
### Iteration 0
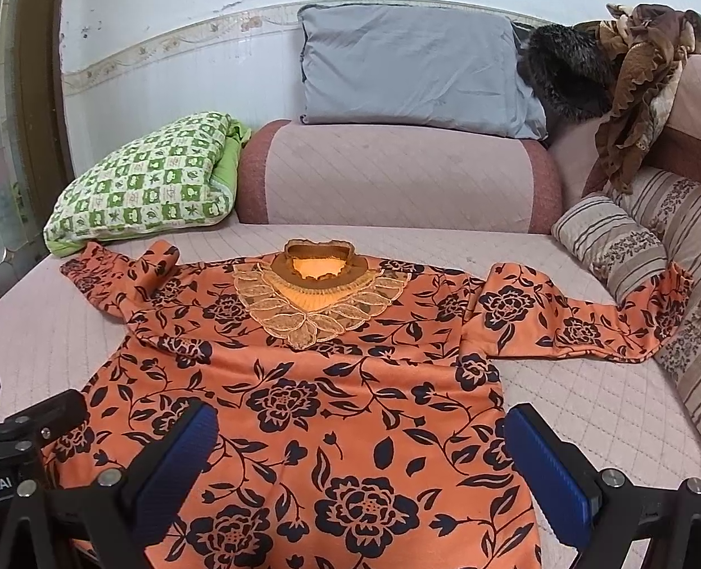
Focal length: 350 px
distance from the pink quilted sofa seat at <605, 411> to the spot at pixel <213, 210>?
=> Approximately 29.7 inches
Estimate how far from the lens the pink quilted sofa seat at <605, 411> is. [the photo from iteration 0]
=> Approximately 11.2 inches
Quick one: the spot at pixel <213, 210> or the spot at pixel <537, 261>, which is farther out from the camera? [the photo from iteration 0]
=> The spot at pixel <213, 210>

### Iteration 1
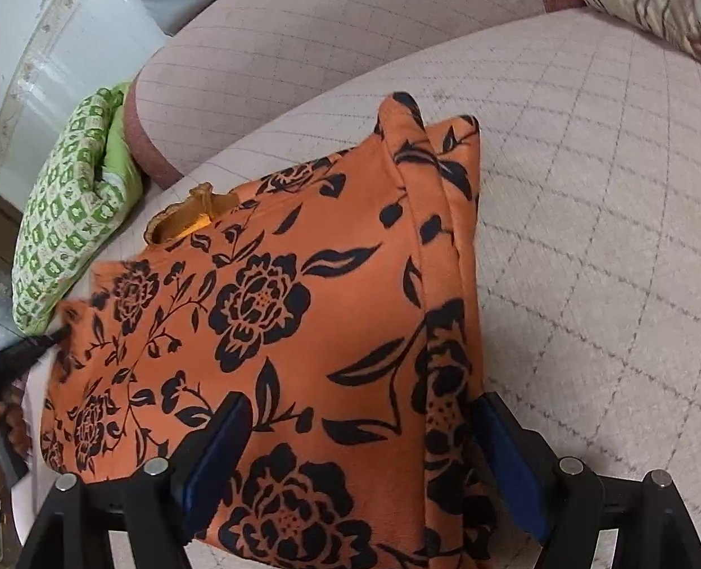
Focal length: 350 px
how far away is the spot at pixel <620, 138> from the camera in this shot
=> Approximately 5.6 inches
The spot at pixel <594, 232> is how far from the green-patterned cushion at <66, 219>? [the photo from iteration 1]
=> Approximately 26.0 inches
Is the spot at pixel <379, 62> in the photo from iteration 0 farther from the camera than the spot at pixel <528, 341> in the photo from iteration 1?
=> Yes

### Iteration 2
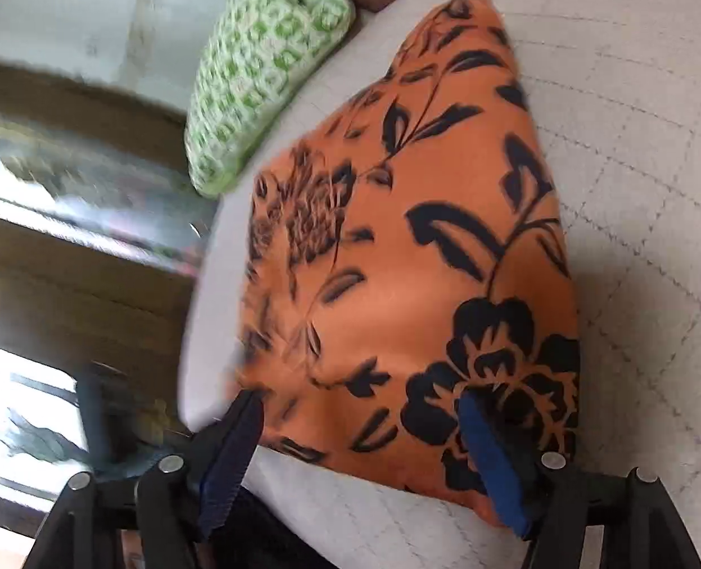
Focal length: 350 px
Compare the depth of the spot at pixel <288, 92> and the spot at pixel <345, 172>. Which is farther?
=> The spot at pixel <288, 92>

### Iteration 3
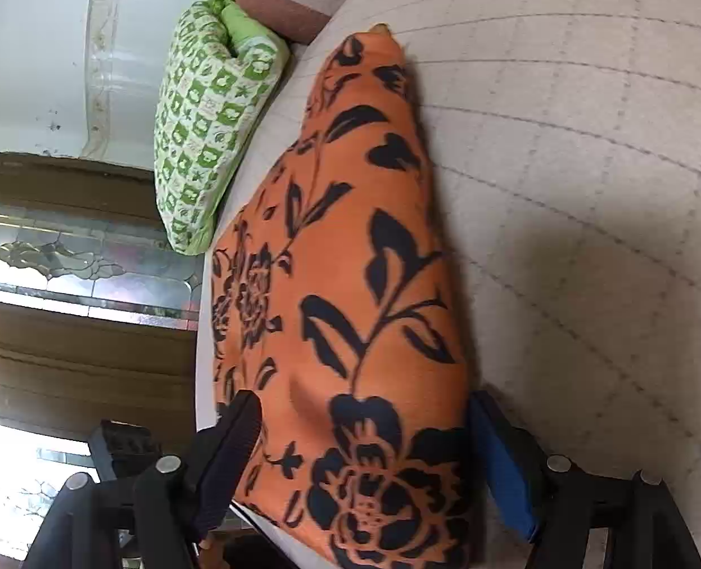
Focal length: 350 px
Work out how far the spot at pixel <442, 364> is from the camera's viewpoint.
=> Approximately 4.2 inches
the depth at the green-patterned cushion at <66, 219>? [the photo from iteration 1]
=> Approximately 16.7 inches
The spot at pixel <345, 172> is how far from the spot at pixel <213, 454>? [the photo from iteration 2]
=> Approximately 6.6 inches
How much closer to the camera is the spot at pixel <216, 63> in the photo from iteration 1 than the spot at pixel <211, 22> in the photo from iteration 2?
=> 13.8 inches
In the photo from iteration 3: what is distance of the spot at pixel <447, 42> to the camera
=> Approximately 6.7 inches
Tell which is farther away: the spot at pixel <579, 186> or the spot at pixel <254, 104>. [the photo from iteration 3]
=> The spot at pixel <254, 104>
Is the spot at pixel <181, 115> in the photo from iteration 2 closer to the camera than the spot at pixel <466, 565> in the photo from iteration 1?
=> No
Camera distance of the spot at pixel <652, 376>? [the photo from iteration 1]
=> Approximately 3.5 inches
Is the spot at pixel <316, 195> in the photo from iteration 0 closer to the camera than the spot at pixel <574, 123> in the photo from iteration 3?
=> No
